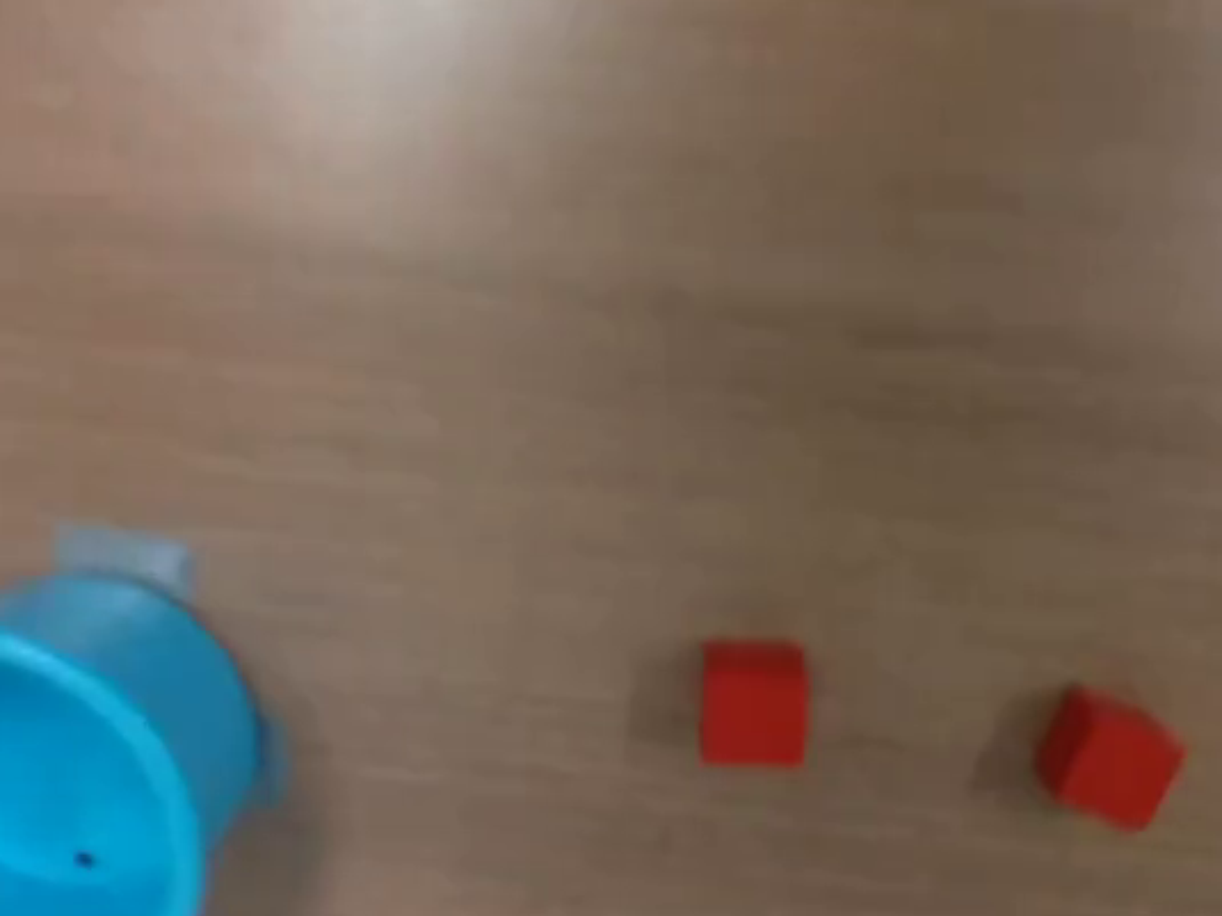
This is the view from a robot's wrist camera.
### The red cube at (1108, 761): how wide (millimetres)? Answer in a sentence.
The red cube at (1108, 761) measures 33 millimeters across.

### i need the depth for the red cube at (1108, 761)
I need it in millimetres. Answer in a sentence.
The red cube at (1108, 761) sits 351 millimeters from the camera.

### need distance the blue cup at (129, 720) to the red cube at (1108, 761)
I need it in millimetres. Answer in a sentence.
Between the blue cup at (129, 720) and the red cube at (1108, 761), the distance is 227 millimeters.

